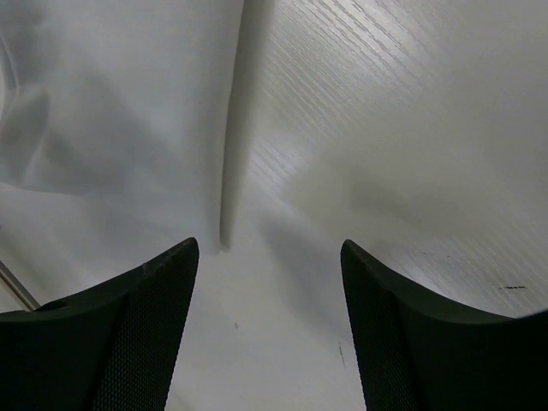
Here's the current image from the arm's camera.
Along the viewing direction, how far away is the point at (211, 173) in inches? Digits only.
Answer: 7.0
Along the viewing direction, how far away is the point at (255, 325) in inches? Digits only.
Answer: 8.5
Along the viewing direction, how far away is the point at (339, 348) in inches? Digits only.
Answer: 7.6
Along the viewing direction, how far away is the point at (509, 134) in inches? Digits only.
Answer: 5.0
Along the viewing direction, how far away is the point at (223, 34) in inches? Digits only.
Answer: 5.6
Along the viewing direction, how far away is the point at (476, 334) in inches? Digits only.
Answer: 1.8
how far between the point at (509, 134) and the point at (223, 34)
Report lengths in inches. Digits only.
Answer: 4.8
